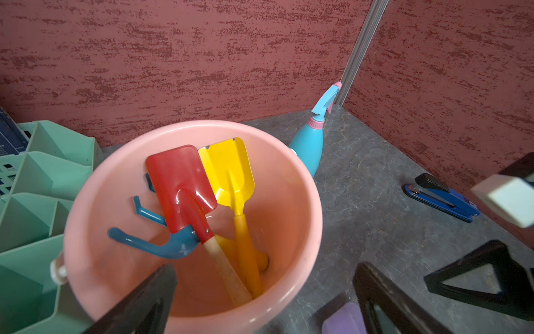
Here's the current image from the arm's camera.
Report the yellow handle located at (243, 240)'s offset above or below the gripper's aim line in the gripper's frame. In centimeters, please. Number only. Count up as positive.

-11.2

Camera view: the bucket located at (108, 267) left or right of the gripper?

left

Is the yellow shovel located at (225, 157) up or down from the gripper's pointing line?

down

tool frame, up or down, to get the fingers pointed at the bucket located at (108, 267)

down

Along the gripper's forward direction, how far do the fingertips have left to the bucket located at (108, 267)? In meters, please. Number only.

0.030

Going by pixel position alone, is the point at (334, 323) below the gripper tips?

yes

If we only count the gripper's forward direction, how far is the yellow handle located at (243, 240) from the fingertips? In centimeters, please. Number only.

12.2

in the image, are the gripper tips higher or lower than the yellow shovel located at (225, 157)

lower

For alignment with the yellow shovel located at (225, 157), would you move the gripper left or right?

left

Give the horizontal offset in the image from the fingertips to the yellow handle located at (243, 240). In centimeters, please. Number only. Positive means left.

2.8

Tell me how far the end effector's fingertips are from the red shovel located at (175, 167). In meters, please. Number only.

0.182

